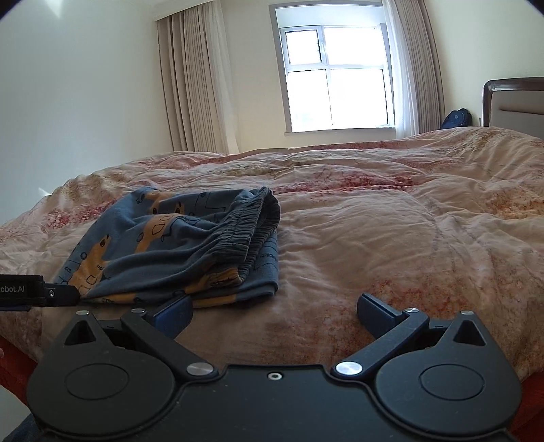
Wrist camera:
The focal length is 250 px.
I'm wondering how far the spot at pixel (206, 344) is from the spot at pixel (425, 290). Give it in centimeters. 14.0 cm.
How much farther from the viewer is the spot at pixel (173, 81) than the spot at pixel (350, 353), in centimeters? 224.7 cm.
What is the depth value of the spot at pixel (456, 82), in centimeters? 175.3 cm.
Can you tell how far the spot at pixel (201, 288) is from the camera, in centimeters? 16.2 cm.
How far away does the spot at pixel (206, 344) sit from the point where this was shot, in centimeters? 14.1 cm.
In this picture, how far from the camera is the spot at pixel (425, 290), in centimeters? 13.8 cm.
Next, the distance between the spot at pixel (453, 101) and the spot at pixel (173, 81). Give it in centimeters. 310.6 cm.
